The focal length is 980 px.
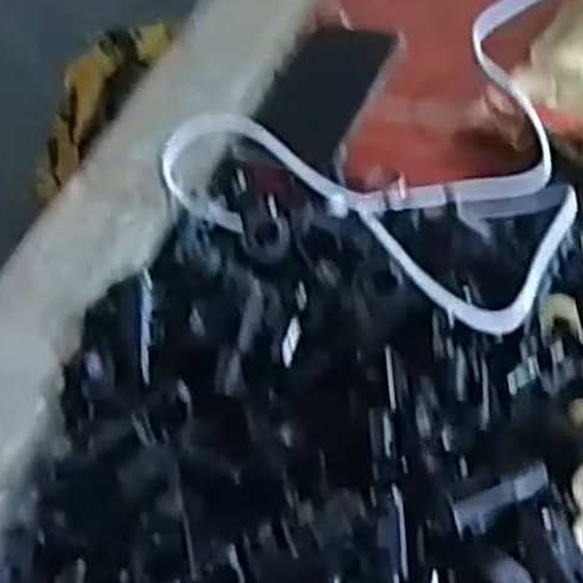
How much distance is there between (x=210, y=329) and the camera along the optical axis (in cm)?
50.9

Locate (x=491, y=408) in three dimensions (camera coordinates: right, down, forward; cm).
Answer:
(9.7, 5.6, 47.3)

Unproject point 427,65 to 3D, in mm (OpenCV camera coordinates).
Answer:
(103, -172, 731)

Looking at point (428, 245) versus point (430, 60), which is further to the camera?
point (430, 60)

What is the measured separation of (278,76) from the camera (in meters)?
0.723

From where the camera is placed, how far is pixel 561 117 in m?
0.605

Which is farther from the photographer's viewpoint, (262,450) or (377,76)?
(377,76)

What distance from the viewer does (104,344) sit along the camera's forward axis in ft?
1.709

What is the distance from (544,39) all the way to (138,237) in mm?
332

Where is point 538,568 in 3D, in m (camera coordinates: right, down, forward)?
(0.101, 0.113, 0.405)

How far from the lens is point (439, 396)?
465mm

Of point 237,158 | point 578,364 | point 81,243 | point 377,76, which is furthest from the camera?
point 377,76

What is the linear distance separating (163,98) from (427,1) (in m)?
0.255

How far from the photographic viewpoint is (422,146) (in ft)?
2.180

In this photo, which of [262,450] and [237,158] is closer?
[262,450]

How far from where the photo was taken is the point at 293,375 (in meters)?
0.483

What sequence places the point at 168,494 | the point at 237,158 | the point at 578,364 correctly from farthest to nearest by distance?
the point at 237,158
the point at 578,364
the point at 168,494

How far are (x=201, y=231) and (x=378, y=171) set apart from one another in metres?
0.130

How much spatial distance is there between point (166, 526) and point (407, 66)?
42.7cm

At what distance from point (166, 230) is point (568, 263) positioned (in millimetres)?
236

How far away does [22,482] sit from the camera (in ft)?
1.619

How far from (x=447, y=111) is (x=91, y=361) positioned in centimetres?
32.8

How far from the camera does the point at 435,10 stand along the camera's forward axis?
78.6 centimetres
